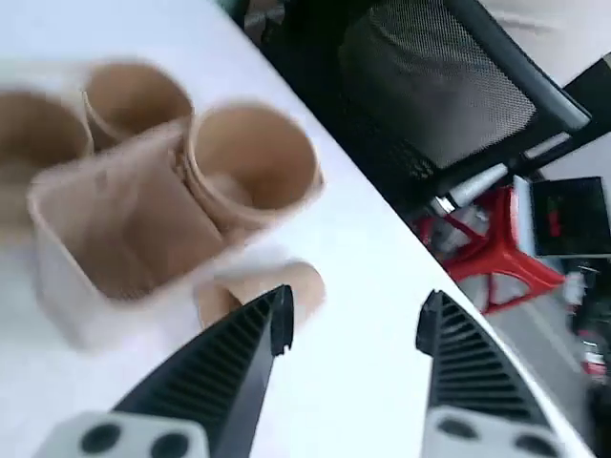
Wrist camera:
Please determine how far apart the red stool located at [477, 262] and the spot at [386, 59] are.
75.3 cm.

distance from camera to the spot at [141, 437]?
7.2 cm.

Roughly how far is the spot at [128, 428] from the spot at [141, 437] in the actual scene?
0.3 cm.

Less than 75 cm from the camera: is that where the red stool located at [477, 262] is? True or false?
False.

